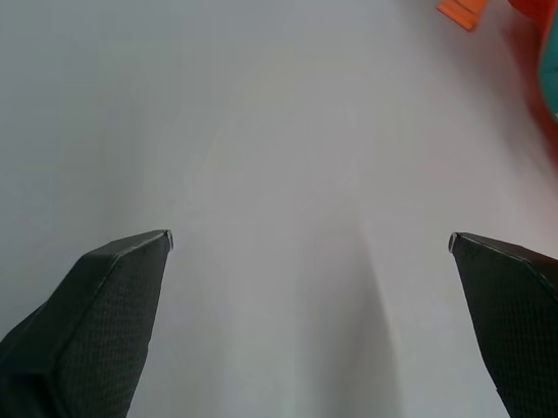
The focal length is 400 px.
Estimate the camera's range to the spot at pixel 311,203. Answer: 14.6 centimeters
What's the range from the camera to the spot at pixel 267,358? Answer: 11.3 centimeters
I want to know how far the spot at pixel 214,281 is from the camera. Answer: 12.0 centimeters
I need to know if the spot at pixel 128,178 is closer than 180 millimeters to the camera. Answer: yes
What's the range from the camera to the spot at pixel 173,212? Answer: 12.7 centimeters
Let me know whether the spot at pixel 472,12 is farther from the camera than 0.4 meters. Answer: no
